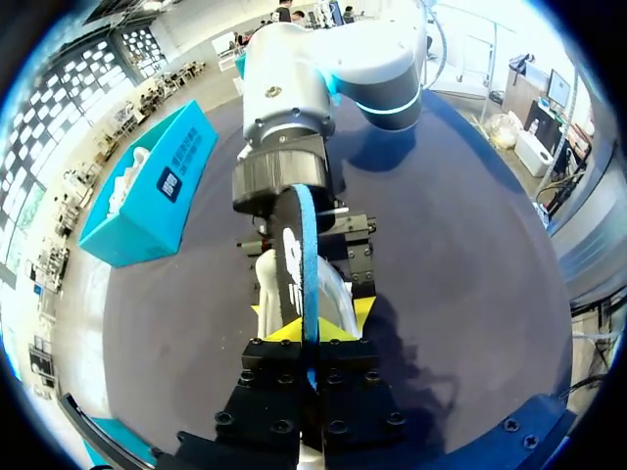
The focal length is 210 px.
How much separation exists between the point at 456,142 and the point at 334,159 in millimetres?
248

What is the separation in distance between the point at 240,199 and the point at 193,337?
0.24 metres

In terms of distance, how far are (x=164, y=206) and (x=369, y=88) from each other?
35.7cm

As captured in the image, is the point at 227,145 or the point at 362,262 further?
the point at 227,145

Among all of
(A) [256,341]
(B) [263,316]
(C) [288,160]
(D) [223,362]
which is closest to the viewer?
(A) [256,341]

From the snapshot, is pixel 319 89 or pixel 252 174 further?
pixel 319 89

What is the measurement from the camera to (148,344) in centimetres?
24.6

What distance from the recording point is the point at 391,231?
9.76 inches

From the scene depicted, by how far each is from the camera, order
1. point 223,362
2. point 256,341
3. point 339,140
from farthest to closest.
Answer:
point 339,140 > point 223,362 > point 256,341

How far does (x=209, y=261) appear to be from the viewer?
29.1 cm

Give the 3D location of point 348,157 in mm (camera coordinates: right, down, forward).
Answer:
(62, -139, 326)

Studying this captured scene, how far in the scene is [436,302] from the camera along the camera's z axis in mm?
195

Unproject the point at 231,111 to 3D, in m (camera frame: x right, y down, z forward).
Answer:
(-0.273, -0.442, 0.573)

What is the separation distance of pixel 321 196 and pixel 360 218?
0.155ft

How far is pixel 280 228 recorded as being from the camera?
0.13 meters

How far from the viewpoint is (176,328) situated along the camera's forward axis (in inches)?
9.85

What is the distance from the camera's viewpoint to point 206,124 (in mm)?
427

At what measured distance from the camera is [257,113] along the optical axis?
0.16 m

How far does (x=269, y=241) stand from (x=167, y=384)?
297 millimetres

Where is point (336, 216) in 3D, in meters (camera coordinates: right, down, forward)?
(0.021, -0.019, 0.172)

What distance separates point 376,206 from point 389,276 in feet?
0.33

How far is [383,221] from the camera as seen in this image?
0.842 ft

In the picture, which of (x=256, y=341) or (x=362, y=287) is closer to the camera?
(x=256, y=341)
